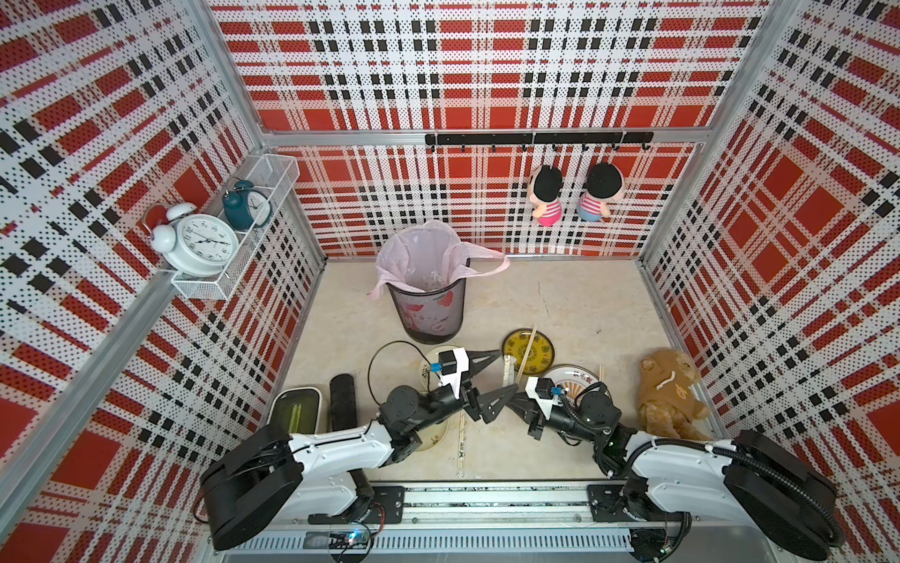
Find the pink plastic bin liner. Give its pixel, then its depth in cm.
(430, 255), 96.0 cm
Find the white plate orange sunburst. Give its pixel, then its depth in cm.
(572, 378), 93.4 cm
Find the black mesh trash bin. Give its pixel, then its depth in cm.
(428, 316), 88.8 cm
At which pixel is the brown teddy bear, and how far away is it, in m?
(668, 406), 0.796 m
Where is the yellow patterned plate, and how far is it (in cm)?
(541, 357), 98.3 cm
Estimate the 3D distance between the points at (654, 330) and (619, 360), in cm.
16.4
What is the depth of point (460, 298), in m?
0.992
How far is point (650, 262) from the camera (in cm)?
124.9
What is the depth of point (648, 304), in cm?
109.9
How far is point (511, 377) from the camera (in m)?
0.663
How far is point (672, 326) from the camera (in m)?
1.103
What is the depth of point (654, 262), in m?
1.233
